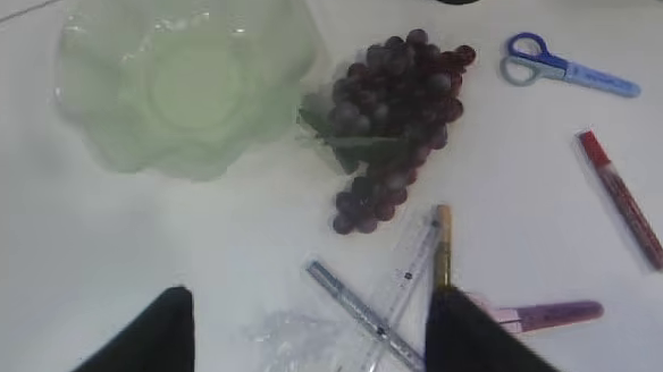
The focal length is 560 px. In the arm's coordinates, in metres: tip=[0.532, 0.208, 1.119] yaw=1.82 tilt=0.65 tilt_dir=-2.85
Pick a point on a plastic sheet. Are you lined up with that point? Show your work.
Plastic sheet: pixel (299, 365)
Where the gripper would land, going straight down: (316, 336)
Error right in the picture ≈ -0.014 m
Error up in the picture ≈ -0.022 m
Picture right, in the arm's axes = (cos(yaw), sin(yaw)) = (cos(1.82), sin(1.82)) = (-0.247, 0.969)
Picture up, in the arm's axes = (-sin(yaw), cos(yaw)) = (-0.969, -0.247)
Move = error right × picture right + error up × picture up = -0.014 × (-0.247, 0.969) + (-0.022) × (-0.969, -0.247) = (0.025, -0.008) m
Goal = tip + move = (0.532, 0.208) + (0.025, -0.008) = (0.557, 0.200) m
Length of the move = √(0.025² + (-0.008)²) = 0.026 m
Lined up (within 0.02 m)? 0.026 ≥ 0.02, so no
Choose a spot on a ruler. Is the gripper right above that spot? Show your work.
Ruler: pixel (391, 305)
Where the gripper would land, going straight down: (316, 336)
Error right in the picture ≈ 0.061 m
Error up in the picture ≈ 0.026 m
Picture right, in the arm's axes = (cos(yaw), sin(yaw)) = (cos(1.82), sin(1.82)) = (-0.247, 0.969)
Picture up, in the arm's axes = (-sin(yaw), cos(yaw)) = (-0.969, -0.247)
Move = error right × picture right + error up × picture up = 0.061 × (-0.247, 0.969) + 0.026 × (-0.969, -0.247) = (-0.040, 0.053) m
Goal = tip + move = (0.532, 0.208) + (-0.040, 0.053) = (0.492, 0.261) m
Length of the move = √((-0.040)² + 0.053²) = 0.066 m
Lined up (within 0.02 m)? 0.066 ≥ 0.02, so no
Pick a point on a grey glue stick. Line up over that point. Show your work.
Grey glue stick: pixel (363, 315)
Where the gripper would land, going straight down: (316, 336)
Error right in the picture ≈ 0.038 m
Error up in the picture ≈ 0.017 m
Picture right, in the arm's axes = (cos(yaw), sin(yaw)) = (cos(1.82), sin(1.82)) = (-0.247, 0.969)
Picture up, in the arm's axes = (-sin(yaw), cos(yaw)) = (-0.969, -0.247)
Move = error right × picture right + error up × picture up = 0.038 × (-0.247, 0.969) + 0.017 × (-0.969, -0.247) = (-0.026, 0.033) m
Goal = tip + move = (0.532, 0.208) + (-0.026, 0.033) = (0.506, 0.241) m
Length of the move = √((-0.026)² + 0.033²) = 0.042 m
Lined up before the move (within 0.02 m)? 0.042 ≥ 0.02, so no
